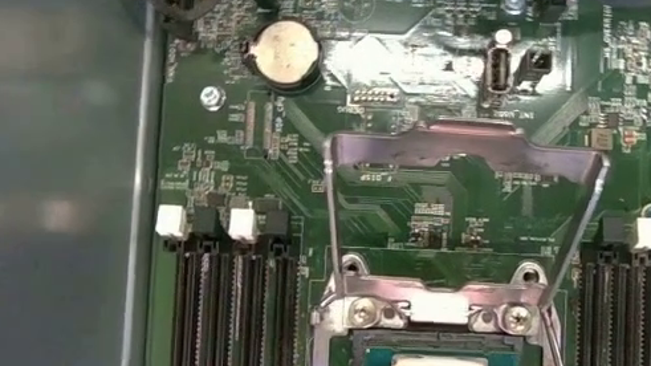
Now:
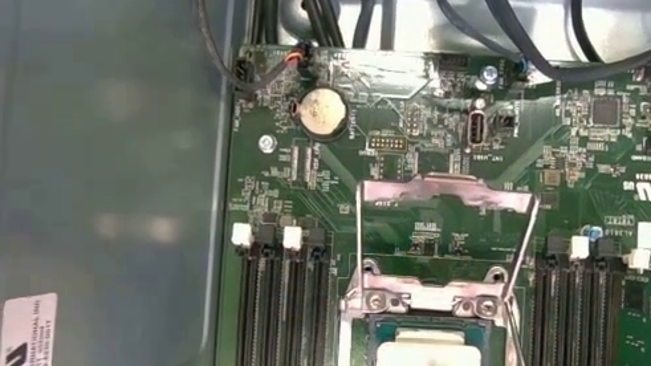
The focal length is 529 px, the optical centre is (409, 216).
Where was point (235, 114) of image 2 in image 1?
[169, 60]
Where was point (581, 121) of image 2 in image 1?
[639, 64]
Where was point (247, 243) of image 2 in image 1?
[179, 233]
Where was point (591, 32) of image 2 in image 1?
out of view
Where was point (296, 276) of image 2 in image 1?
[252, 278]
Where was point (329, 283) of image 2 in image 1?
[298, 287]
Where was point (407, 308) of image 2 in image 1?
[406, 321]
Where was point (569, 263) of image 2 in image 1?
[631, 256]
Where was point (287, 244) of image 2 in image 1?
[234, 234]
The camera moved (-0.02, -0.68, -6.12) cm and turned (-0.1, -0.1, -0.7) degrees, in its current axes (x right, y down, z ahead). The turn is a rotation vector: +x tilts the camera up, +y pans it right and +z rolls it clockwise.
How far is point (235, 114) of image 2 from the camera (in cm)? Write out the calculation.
Same point in image 1: (169, 60)
Lens distortion: small
With the camera's turn undone = (169, 60) rotated by (0.1, 0.1, 0.7) degrees = (172, 56)
Shift in x = 172 - 235 = -63 px
Pixels from centre = 172 - 409 = -237 px
Depth = (focal length * move right - pixels from centre * move ahead) / shift = (529 * (-0.02) - (-237) * (-6.12)) / (-63) = (-10.58 - 1450.44) / (-63) = -1461.02 / (-63) = 23.2 cm
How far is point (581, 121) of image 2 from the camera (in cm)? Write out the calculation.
Same point in image 1: (639, 64)
Lens distortion: small
With the camera's turn undone = (639, 64) rotated by (0.1, 0.1, 0.7) degrees = (642, 66)
Shift in x = 642 - 581 = 61 px
Pixels from centre = 642 - 409 = 233 px
Depth = (focal length * move right - pixels from centre * move ahead) / shift = (529 * (-0.02) - 233 * (-6.12)) / 61 = (-10.58 - (-1425.96)) / 61 = 1415.38 / 61 = 23.2 cm
